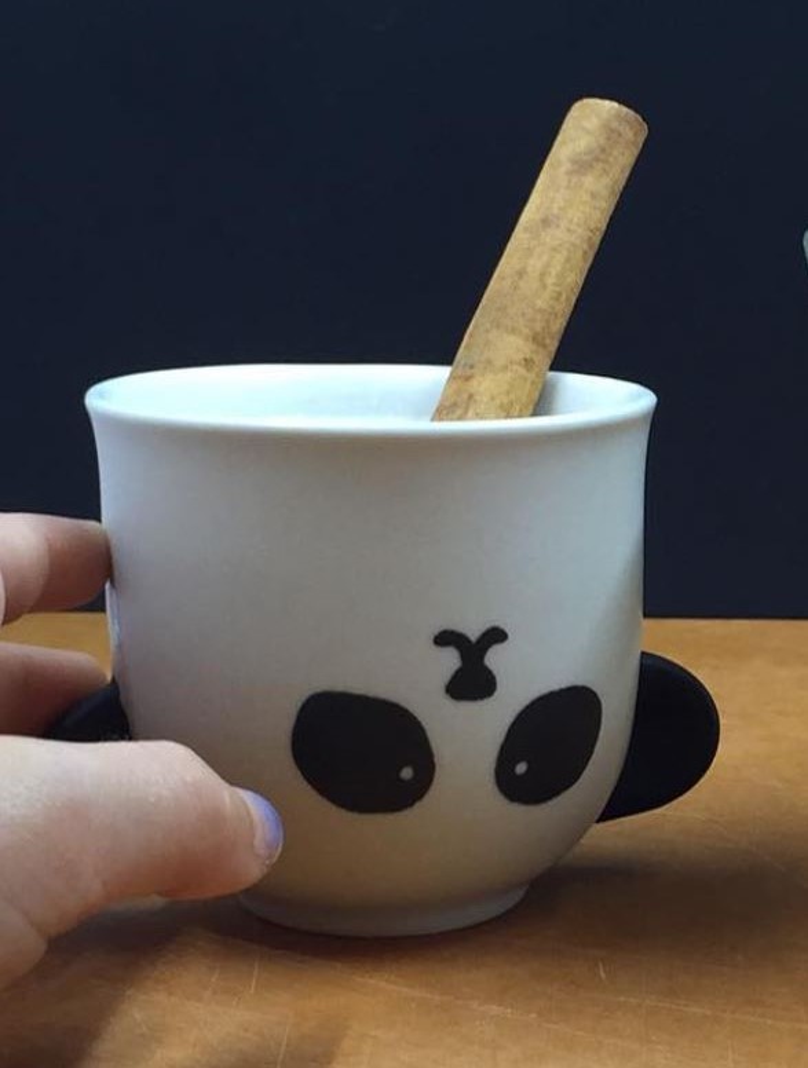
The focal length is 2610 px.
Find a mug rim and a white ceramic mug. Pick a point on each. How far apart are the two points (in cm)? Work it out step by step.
Mug rim: pixel (361, 428), depth ~ 37.5 cm
White ceramic mug: pixel (379, 618), depth ~ 38.4 cm
Difference across the image ~ 2.8 cm
Depth difference = 38.4 - 37.5 = 0.9 cm
Distance = sqrt(difference across the image**2 + depth difference**2) = sqrt(2.8**2 + 0.9**2) = 2.9 cm
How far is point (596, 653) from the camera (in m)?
0.401
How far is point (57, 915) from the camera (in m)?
0.352
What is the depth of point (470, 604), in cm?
38.6
